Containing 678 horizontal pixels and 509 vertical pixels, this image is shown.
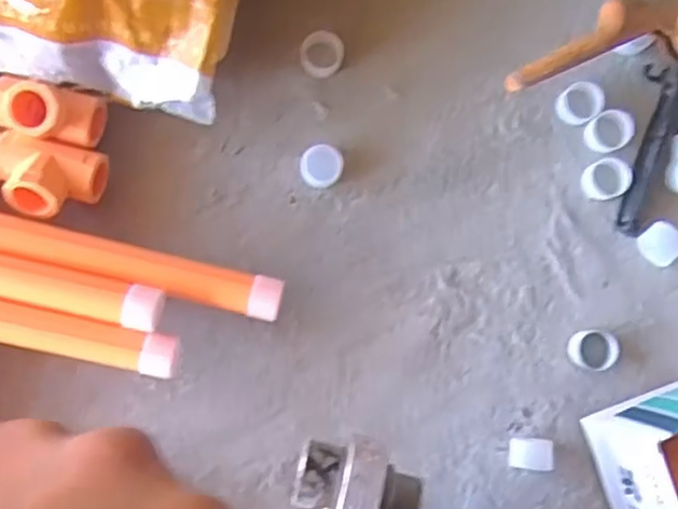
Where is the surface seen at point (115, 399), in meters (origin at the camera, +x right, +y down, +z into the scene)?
(-0.151, 0.098, 0.483)

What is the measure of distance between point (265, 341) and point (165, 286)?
84mm

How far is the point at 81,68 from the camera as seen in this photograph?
0.457m

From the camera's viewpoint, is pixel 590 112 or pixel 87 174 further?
pixel 590 112

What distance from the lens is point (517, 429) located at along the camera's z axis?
1.637 feet

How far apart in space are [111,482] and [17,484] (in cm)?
2.0

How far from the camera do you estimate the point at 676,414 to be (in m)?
0.422

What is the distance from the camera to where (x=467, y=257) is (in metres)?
0.507

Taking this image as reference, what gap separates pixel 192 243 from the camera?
50.0cm

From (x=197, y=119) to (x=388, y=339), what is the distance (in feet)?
0.647

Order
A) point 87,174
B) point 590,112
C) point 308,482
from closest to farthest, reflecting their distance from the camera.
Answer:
point 308,482 → point 87,174 → point 590,112

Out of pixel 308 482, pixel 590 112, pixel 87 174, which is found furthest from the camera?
pixel 590 112

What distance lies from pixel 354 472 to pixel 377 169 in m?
0.220

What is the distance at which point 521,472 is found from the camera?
1.624ft

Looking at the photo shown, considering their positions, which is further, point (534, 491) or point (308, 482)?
point (534, 491)

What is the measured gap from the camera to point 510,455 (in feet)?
1.599

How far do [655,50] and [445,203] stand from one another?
0.606 ft

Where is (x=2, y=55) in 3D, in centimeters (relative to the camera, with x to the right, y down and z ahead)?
(-21.4, -12.6, 45.4)

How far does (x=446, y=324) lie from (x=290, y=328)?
0.359 ft

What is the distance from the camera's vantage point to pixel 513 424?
49.8 centimetres

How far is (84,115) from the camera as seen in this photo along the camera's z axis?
0.466 metres

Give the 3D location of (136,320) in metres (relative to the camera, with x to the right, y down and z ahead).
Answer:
(-0.122, 0.040, 0.429)

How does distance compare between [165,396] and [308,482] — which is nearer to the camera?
[308,482]
